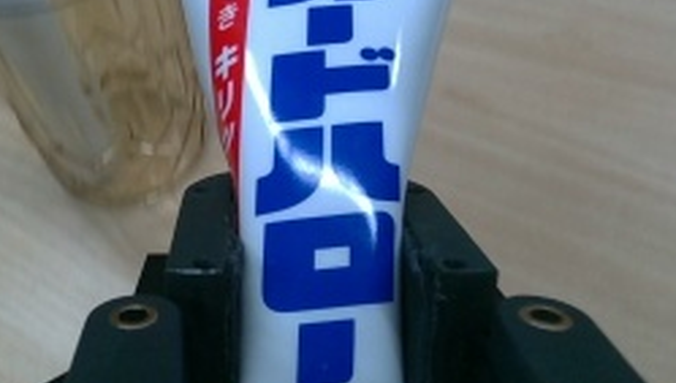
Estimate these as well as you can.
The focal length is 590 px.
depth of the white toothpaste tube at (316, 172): 9 centimetres
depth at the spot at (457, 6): 31 centimetres
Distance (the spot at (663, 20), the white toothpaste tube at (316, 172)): 28 centimetres
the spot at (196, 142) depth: 24 centimetres
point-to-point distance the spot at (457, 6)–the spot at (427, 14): 23 centimetres
